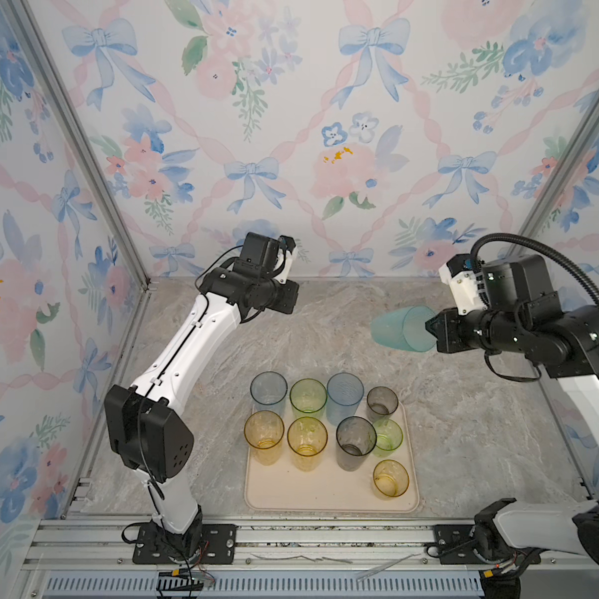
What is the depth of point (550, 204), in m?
1.031
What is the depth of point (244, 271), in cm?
63.2
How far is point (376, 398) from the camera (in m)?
0.945
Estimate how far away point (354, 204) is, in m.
1.079
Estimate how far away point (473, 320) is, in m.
0.546
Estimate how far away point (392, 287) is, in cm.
124.1
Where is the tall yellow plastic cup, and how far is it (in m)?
(302, 437), 0.823 m
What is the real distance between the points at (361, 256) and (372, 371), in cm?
40.2
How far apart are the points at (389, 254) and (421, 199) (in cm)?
20.9
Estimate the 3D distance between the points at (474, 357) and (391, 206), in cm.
49.6
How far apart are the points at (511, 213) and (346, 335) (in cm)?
60.5
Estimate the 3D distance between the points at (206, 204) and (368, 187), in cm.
46.4
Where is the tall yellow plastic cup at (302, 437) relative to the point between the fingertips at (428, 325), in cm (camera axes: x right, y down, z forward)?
-22.6, 24.9, 15.1
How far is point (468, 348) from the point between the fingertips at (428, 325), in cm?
10.4
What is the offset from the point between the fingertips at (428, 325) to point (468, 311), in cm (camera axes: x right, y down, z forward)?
2.8, -2.3, -9.9
